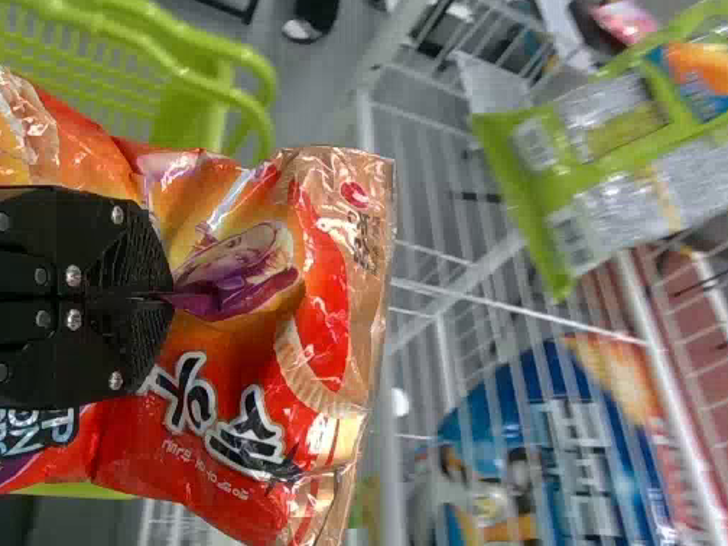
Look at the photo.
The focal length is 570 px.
Query: Give me the range from the camera to point column 465, row 81.
A: 3665 mm
B: 2307 mm
Result: B
Query: At what distance from the camera does point column 78, row 312 appear?
A: 40 mm
B: 59 mm
C: 126 mm
D: 86 mm
Result: C
Query: What's the camera's distance to point column 26, row 387?
A: 113 mm
B: 53 mm
Result: A
Query: Camera-to-point column 717, row 207 range?
A: 182 mm
B: 85 mm
C: 40 mm
D: 389 mm
Result: D
Query: Find which of point column 572, row 343 and point column 100, row 344 lies farther from the camera.
A: point column 100, row 344
B: point column 572, row 343
Result: B
Query: distance camera point column 494, row 377
A: 491 mm
B: 227 mm
C: 105 mm
D: 1062 mm
Result: A
